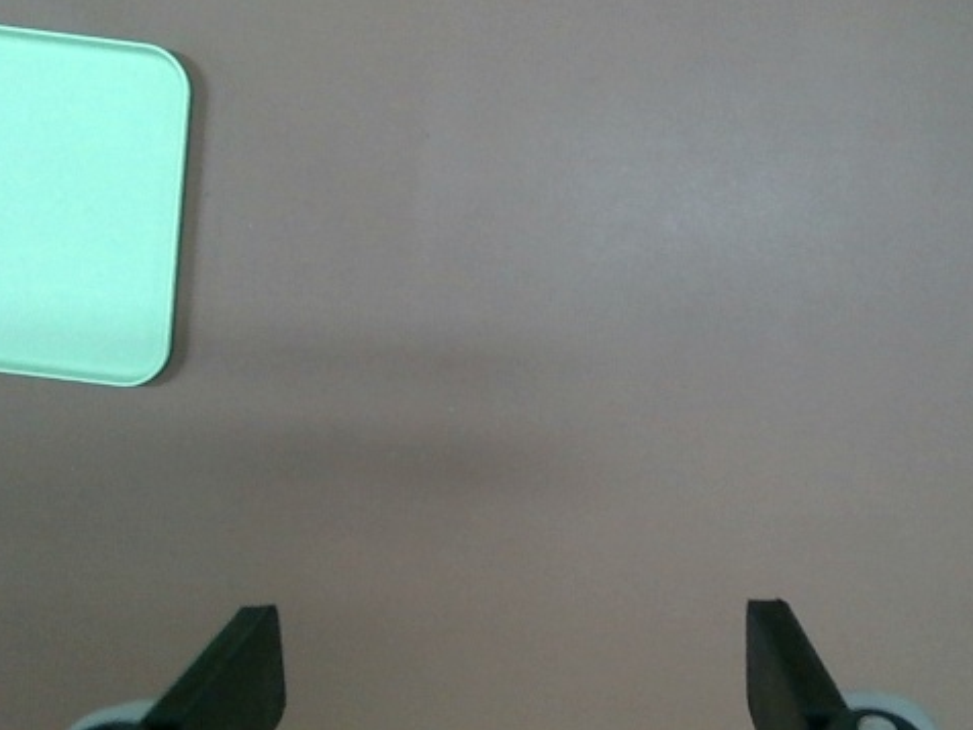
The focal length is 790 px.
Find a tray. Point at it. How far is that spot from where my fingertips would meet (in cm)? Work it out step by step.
Where the fingertips would meet: pixel (515, 614), depth ≈ 16.4 cm
Tray: pixel (45, 138), depth ≈ 61.4 cm
Forward = object depth − fingertip depth = 61.4 − 16.4 = 45.0 cm
Right of the fingertips ≈ -39.8 cm
Down from the fingertips ≈ -20.7 cm
Distance = √(forward² + right² + down²) = √(45.0² + (-39.8)² + (-20.7)²) = 63.5 cm
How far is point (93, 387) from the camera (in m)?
0.636
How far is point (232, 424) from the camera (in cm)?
63.8
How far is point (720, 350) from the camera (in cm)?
63.0
